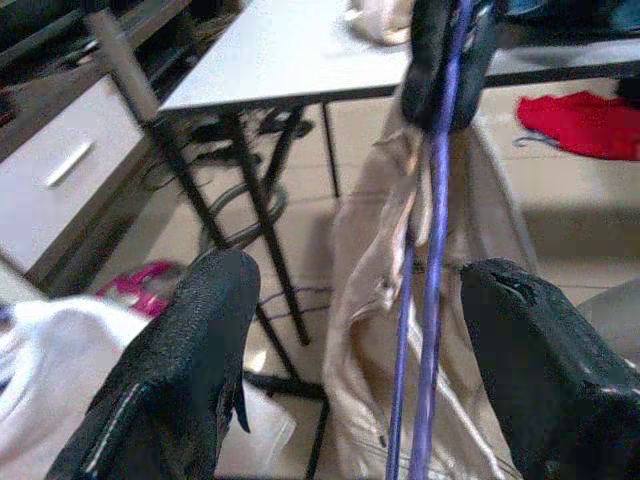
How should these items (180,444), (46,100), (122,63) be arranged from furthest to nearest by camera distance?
(46,100) > (122,63) > (180,444)

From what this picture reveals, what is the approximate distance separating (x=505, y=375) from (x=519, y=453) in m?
0.01

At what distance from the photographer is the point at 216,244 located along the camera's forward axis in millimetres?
631

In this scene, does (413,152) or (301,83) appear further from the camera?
(301,83)

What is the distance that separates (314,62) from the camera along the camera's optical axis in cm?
54.3

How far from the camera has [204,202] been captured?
0.56m

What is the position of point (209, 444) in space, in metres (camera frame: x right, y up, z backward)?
(-0.020, -0.035, -0.070)

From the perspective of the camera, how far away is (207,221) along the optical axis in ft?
1.92

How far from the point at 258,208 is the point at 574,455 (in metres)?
0.70

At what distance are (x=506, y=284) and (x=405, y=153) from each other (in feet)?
0.35

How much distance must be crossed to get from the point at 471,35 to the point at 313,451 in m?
0.85

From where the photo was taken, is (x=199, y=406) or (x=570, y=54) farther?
(x=570, y=54)

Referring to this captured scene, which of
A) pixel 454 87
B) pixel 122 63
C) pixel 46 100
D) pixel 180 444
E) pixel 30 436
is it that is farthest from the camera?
pixel 46 100

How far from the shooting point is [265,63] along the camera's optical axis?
1.885ft

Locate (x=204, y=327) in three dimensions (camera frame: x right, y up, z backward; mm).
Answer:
(-19, -14, -67)

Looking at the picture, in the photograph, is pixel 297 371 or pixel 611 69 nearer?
pixel 611 69

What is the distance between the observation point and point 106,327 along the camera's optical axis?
26.8 centimetres

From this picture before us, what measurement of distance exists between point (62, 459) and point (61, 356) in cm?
26.2

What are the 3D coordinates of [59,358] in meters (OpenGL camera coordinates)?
(-0.176, -0.078, -0.270)

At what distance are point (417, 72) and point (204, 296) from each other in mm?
129

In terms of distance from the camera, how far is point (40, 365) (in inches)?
10.38

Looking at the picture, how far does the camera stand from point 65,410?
0.946 ft

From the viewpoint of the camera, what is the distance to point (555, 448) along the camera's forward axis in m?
0.06
